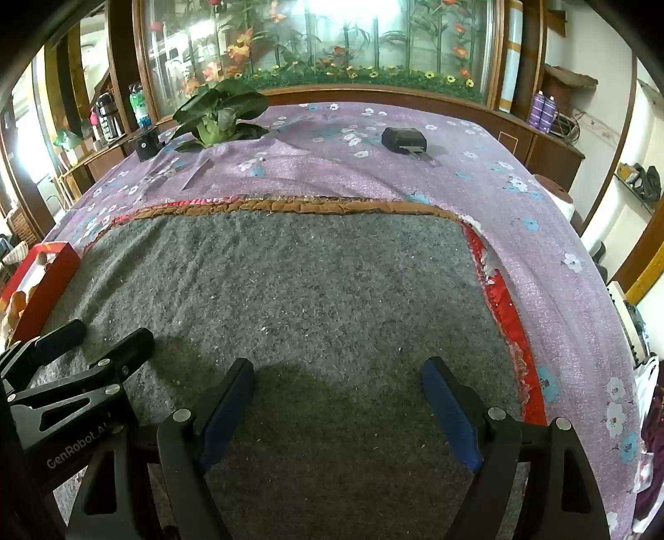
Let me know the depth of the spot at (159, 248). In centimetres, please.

about 17.4 centimetres

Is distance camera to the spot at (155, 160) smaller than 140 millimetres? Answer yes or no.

no

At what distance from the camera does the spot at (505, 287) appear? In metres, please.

about 0.139 metres

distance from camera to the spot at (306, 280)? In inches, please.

about 6.0 inches

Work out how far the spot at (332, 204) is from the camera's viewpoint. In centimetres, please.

about 18.8 centimetres

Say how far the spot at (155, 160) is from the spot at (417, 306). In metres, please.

about 0.509 metres

